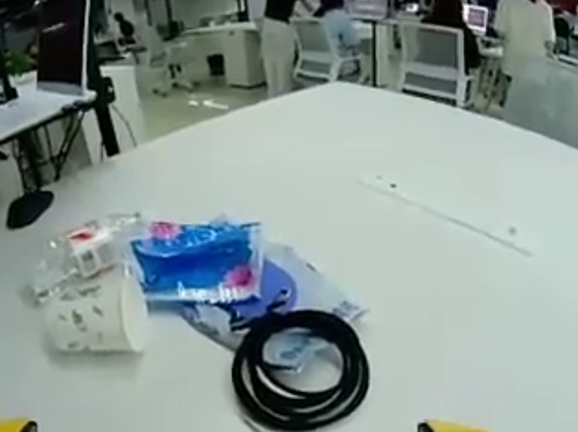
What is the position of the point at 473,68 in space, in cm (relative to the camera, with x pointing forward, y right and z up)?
(240.5, 134.2, 104.8)

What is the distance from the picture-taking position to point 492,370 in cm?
29.7

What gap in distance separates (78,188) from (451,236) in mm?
611

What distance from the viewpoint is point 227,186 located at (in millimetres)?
599

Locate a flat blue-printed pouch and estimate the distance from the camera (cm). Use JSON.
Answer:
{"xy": [300, 298], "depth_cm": 36.9}

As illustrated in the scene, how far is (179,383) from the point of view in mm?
294

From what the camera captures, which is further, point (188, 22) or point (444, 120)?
point (188, 22)

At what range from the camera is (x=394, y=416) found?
0.27 metres

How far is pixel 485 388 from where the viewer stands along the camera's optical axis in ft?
0.92

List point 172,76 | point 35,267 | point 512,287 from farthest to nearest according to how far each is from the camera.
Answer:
point 172,76 → point 35,267 → point 512,287

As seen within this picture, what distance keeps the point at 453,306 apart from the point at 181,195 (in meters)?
0.41

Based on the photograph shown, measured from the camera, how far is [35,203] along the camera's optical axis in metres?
0.56

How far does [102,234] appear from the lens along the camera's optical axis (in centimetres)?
40.0

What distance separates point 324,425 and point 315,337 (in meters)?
0.08

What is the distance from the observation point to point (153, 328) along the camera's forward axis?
346 millimetres

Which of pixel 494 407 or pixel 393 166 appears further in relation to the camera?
pixel 393 166

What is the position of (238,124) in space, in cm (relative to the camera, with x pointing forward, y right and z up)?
(88.0, -11.2, 21.4)

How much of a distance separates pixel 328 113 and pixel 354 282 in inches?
24.49
